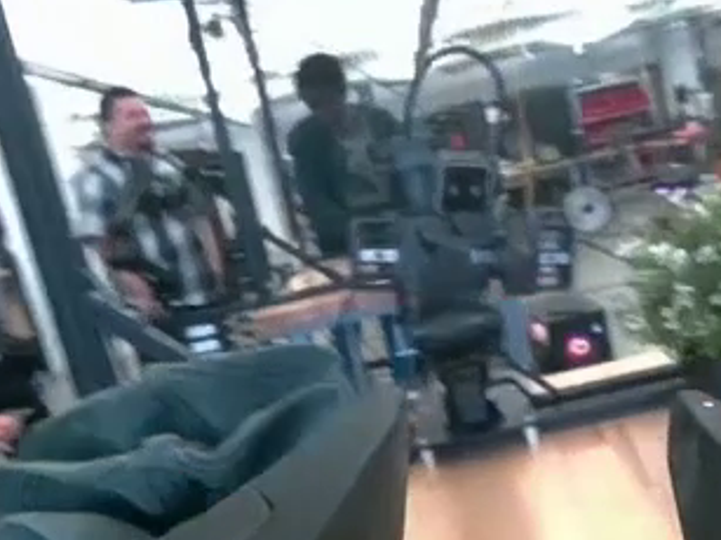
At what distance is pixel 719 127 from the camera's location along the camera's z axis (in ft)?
14.376

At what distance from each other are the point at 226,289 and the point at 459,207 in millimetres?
1818

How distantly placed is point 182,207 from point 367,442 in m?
2.344

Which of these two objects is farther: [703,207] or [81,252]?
[81,252]

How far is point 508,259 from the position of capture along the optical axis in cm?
60.5

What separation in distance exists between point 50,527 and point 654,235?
48.2 cm

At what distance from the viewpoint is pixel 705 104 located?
438.2 cm

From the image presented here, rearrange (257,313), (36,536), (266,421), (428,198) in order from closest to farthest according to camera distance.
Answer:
(36,536) → (266,421) → (428,198) → (257,313)

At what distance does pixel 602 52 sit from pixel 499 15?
654 mm

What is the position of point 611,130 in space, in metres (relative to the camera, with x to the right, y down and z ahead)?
(1.530, -0.849, 4.501)

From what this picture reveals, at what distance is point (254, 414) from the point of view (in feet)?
1.454

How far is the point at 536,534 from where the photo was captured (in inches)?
21.85

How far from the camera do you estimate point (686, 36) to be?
4.349m

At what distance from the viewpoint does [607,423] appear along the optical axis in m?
0.731

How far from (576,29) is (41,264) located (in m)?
4.260

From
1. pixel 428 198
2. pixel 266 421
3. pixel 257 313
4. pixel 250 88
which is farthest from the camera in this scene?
pixel 250 88

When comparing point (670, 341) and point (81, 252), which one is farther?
point (81, 252)

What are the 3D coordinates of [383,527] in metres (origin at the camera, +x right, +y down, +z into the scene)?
(0.003, 0.031, 0.090)

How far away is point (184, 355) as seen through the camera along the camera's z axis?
2.524 feet

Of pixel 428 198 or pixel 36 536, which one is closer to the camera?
pixel 36 536

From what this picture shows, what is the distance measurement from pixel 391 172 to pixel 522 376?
270 mm

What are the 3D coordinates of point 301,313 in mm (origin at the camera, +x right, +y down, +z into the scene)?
(-147, 118, 2069)

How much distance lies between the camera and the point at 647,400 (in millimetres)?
741
